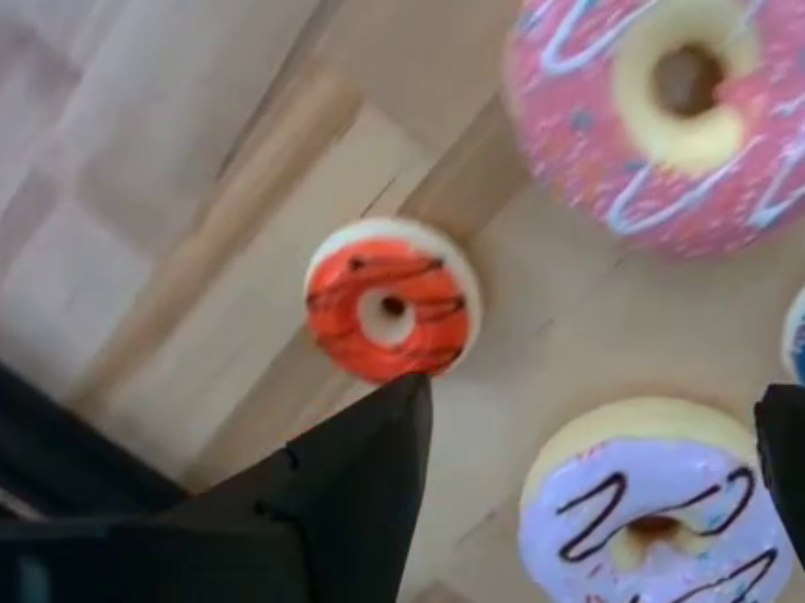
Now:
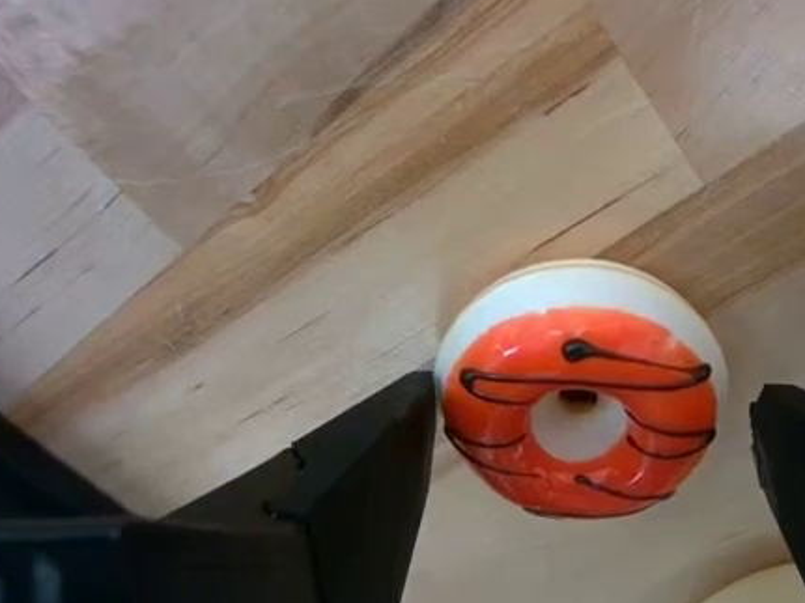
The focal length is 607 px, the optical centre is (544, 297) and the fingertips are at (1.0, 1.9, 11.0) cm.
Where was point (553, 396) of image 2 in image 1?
[373, 303]
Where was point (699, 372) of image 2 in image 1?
[439, 263]
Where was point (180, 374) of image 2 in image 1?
[169, 350]
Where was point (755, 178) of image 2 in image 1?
[462, 154]
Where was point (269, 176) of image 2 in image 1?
[198, 210]
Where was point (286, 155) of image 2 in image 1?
[204, 196]
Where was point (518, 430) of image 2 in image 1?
[346, 324]
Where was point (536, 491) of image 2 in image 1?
[371, 363]
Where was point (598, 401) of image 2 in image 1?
[405, 303]
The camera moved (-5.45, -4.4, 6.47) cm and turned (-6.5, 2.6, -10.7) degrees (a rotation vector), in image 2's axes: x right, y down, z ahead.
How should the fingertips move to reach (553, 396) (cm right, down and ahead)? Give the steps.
In image 1: (373, 303)
Lens distortion: small
Without the rotation = (373, 303) rotated by (6.5, -2.6, 10.7) degrees = (350, 199)
Parallax in x = 350 - 553 = -203 px
Pixels from centre = 350 - 544 = -194 px
Depth = (focal length * move right - pixels from centre * move ahead) / parallax = (607 * (-5.45) - (-194) * 6.47) / (-203) = (-3308.15 - (-1255.18)) / (-203) = -2052.97 / (-203) = 10.1 cm
Right of the camera = (x - centre x) * depth / focal length = (553 - 544) * 10.1 / 607 = 0.1 cm
Down from the camera = (y - centre y) * depth / focal length = (396 - 297) * 10.1 / 607 = 1.6 cm
From the fingertips = (right, down, depth) - fingertips = (0.1, 1.6, 10.1) - (1.0, 1.9, 11.0) = (-0.9, -0.3, -0.9) cm
If I closed now, would that point be between the fingertips? yes
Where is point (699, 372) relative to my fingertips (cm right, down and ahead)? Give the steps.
In image 1: (439, 263)
Lens distortion: small
Without the rotation = (439, 263) rotated by (6.5, -2.6, 10.7) degrees = (424, 171)
Parallax in x = 424 - 699 = -275 px
Pixels from centre = 424 - 544 = -120 px
Depth = (focal length * move right - pixels from centre * move ahead) / parallax = (607 * (-5.45) - (-120) * 6.47) / (-275) = (-3308.15 - (-776.4)) / (-275) = -2531.75 / (-275) = 9.2 cm
Right of the camera = (x - centre x) * depth / focal length = (699 - 544) * 9.2 / 607 = 2.3 cm
Down from the camera = (y - centre y) * depth / focal length = (372 - 297) * 9.2 / 607 = 1.1 cm
From the fingertips = (right, down, depth) - fingertips = (2.3, 1.1, 9.2) - (1.0, 1.9, 11.0) = (1.3, -0.8, -1.8) cm
If I closed now, would that point be between the fingertips? maybe
